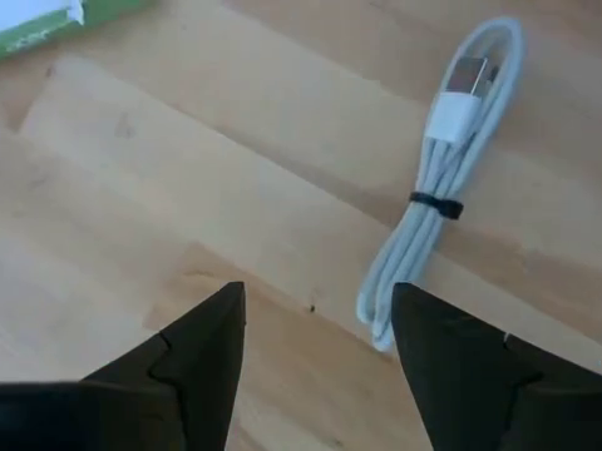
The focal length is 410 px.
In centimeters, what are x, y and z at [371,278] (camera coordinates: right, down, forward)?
(2.3, 1.8, 13.5)

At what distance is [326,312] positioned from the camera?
0.140 meters

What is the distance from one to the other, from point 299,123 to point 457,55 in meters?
0.055

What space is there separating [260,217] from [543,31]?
4.29 inches

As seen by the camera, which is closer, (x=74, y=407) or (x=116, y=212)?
(x=74, y=407)

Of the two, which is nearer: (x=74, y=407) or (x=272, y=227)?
(x=74, y=407)

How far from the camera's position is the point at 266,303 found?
0.143 meters

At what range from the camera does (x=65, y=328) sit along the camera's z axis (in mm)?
152

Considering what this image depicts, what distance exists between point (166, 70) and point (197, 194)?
46mm

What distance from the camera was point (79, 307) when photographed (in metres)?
0.151

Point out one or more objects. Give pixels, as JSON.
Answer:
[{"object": "coiled white USB cable", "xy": [439, 206]}]

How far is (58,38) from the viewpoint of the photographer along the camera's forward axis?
14.8cm

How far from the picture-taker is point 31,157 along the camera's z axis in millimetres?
151

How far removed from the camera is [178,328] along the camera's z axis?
0.075 metres

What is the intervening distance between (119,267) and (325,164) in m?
0.085

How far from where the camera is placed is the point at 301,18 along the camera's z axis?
139mm

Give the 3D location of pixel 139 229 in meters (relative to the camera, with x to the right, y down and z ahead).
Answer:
(-0.060, 0.002, 0.147)

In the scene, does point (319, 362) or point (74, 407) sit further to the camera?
point (319, 362)
